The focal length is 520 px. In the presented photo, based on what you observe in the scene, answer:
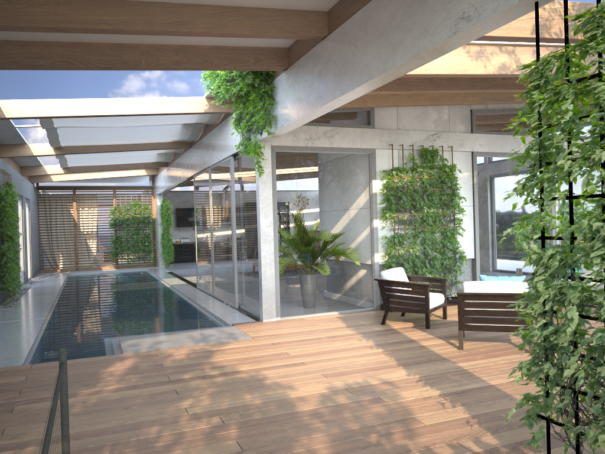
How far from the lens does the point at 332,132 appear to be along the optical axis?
8.30 m

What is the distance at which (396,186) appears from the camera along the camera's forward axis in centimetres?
863

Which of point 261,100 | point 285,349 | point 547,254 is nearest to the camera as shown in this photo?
point 547,254

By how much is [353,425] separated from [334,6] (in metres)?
4.00

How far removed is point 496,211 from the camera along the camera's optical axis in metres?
9.62

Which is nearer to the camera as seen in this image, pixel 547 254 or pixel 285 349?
pixel 547 254

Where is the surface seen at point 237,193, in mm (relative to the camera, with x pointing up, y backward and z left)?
(605, -9332, 1152)

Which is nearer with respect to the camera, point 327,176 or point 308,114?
point 308,114

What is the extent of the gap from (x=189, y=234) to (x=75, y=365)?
17096 millimetres

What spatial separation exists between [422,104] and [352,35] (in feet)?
12.1

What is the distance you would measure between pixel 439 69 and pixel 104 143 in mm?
8413

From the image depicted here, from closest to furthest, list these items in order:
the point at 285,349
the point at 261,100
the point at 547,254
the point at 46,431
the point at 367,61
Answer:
the point at 46,431 → the point at 547,254 → the point at 367,61 → the point at 285,349 → the point at 261,100

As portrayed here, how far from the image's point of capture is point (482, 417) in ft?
12.5

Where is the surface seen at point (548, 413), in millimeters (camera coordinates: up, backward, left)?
(-1023, -2876, -1351)

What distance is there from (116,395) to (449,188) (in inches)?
254

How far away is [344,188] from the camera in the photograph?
27.7 feet

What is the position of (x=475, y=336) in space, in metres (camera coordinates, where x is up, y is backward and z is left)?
(-1.35, -6.45, -2.13)

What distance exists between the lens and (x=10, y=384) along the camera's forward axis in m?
5.00

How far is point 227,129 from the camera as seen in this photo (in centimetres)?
946

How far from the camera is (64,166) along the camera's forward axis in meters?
14.9

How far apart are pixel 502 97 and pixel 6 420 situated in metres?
8.40

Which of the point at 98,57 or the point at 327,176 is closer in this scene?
the point at 98,57

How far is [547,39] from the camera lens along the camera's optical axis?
17.5 ft
